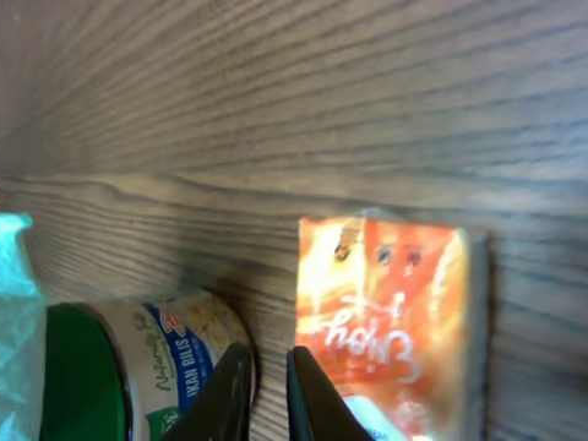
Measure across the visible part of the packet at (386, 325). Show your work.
Real size ≈ 5.3 cm
Endpoints: (297, 322), (484, 329)
Apparent size = √((484 - 297)² + (329 - 322)²) = 187 px
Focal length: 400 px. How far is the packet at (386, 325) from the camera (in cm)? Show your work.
Distance = focal length · real size / apparent size = 400 · 5.3 / 187 = 11.3 cm
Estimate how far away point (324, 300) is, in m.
0.118
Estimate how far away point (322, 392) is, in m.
0.068
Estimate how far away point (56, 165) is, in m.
0.294
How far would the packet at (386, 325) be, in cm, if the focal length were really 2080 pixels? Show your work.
Distance = focal length · real size / apparent size = 2080 · 5.3 / 187 = 59.0 cm
